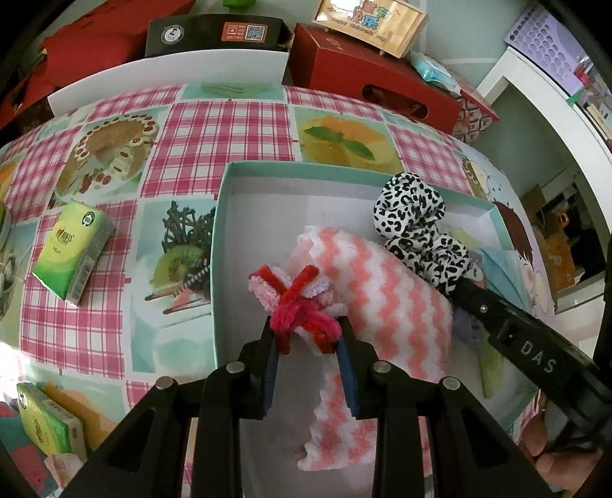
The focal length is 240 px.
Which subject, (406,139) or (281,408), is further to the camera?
(406,139)

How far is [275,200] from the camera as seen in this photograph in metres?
0.159

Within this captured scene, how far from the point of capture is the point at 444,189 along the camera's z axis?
18.1 cm

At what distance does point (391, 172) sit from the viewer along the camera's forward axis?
211mm

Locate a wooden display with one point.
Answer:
(371, 23)

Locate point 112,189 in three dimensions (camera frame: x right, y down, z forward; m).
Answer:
(-0.152, -0.058, 0.132)

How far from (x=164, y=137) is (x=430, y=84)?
0.480 m

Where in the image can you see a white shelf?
[554, 107]

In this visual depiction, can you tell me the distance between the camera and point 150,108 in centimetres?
16.6

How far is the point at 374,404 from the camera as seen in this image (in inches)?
2.54

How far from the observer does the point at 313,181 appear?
15.7 centimetres

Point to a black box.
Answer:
[214,34]

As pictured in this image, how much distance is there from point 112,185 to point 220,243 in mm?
120

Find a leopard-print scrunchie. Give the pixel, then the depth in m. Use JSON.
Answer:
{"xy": [416, 226], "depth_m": 0.147}

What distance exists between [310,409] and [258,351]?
59 mm

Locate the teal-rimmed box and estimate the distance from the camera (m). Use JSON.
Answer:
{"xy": [222, 214], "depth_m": 0.124}

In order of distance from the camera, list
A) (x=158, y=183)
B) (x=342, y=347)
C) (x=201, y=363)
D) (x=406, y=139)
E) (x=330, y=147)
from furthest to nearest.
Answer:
(x=406, y=139) > (x=330, y=147) > (x=158, y=183) > (x=201, y=363) > (x=342, y=347)

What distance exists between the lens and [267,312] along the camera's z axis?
0.428 feet

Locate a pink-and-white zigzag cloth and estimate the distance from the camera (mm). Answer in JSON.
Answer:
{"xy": [386, 306], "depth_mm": 117}

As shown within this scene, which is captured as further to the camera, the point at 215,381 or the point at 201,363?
the point at 201,363

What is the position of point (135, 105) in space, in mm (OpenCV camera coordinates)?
(-188, -175, 163)

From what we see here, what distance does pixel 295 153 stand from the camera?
0.186 metres

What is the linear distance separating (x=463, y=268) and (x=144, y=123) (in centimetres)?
29.9
